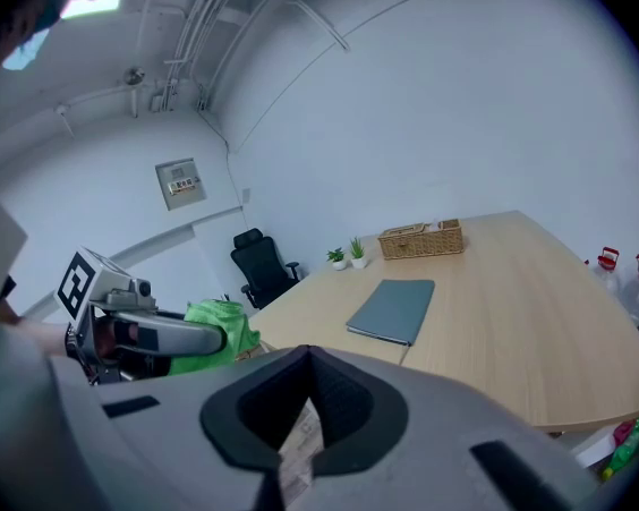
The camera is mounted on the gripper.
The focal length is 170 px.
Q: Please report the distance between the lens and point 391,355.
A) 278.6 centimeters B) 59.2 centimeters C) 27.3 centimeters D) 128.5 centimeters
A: C
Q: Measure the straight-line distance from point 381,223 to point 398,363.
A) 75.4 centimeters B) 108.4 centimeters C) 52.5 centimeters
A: B
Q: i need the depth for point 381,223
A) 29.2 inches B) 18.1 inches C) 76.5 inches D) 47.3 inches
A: D
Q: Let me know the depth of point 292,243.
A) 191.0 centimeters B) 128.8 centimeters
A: A
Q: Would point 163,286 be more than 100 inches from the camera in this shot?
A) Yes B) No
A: B
